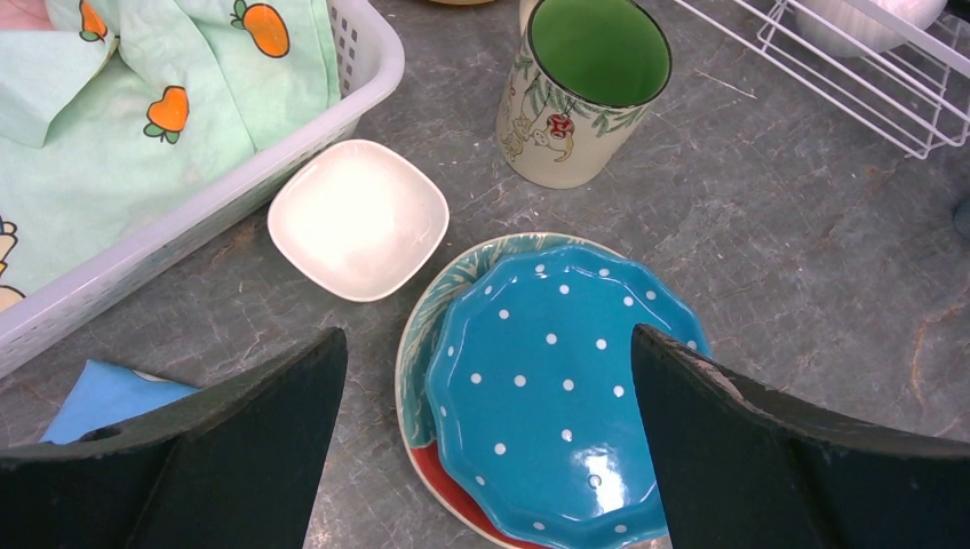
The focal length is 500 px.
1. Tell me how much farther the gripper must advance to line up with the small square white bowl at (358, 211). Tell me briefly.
Something like 17.6 centimetres.
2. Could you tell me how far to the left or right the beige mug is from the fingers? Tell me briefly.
I'd say 8.1 centimetres right.
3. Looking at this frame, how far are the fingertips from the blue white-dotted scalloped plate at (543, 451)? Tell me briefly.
Something like 19.4 centimetres.
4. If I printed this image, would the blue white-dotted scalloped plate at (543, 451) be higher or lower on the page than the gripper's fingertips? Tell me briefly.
In the image, the blue white-dotted scalloped plate at (543, 451) appears lower than the gripper's fingertips.
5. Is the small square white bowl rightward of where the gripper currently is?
no
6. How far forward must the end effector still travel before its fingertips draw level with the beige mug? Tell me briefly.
29.2 centimetres more.
